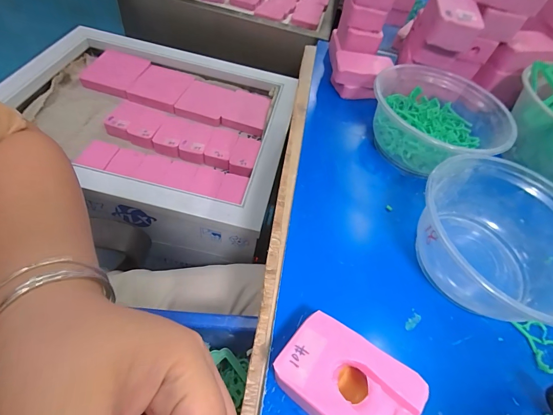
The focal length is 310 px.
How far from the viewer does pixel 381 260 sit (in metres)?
0.25

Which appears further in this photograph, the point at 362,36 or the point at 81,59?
the point at 81,59

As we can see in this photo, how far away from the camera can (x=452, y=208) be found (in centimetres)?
28.1

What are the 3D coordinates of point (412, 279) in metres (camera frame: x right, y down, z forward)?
(0.108, 0.057, 0.245)

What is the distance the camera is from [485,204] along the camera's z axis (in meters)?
0.28

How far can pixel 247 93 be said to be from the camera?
2.140ft

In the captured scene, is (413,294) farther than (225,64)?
No

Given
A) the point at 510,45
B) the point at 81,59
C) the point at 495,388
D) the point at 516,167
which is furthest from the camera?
the point at 81,59

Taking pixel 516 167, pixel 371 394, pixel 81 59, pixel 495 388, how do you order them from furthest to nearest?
1. pixel 81 59
2. pixel 516 167
3. pixel 495 388
4. pixel 371 394

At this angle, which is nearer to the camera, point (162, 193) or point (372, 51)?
point (372, 51)

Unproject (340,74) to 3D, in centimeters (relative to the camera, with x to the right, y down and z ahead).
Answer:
(7.5, -15.5, 35.7)

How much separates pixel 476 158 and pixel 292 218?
157 millimetres

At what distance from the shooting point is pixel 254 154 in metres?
0.53

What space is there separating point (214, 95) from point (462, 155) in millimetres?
502

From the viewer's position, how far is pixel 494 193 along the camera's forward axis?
0.27 metres

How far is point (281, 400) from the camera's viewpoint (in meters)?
0.18

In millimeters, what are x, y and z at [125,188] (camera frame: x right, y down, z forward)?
(-220, -28, 442)

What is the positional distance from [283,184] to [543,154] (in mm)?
264

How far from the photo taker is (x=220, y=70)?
26.02 inches

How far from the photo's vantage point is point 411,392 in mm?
153

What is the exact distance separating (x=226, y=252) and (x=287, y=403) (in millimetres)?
339

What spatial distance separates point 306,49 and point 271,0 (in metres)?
0.49
